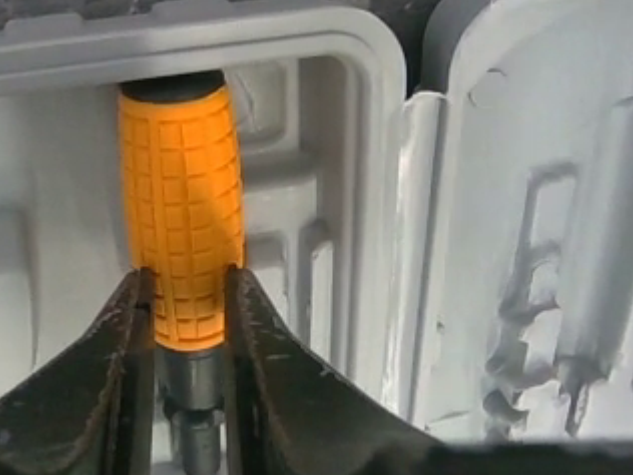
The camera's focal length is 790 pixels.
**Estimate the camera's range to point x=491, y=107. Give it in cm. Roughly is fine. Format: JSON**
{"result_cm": 18}

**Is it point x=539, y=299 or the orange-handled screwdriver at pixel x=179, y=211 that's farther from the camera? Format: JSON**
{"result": "point x=539, y=299"}

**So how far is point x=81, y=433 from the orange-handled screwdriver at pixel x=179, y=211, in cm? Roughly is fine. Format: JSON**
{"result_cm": 7}

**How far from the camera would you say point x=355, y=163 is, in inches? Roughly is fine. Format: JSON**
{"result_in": 6}

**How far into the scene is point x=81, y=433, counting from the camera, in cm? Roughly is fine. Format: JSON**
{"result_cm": 7}

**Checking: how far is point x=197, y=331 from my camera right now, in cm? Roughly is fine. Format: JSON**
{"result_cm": 15}

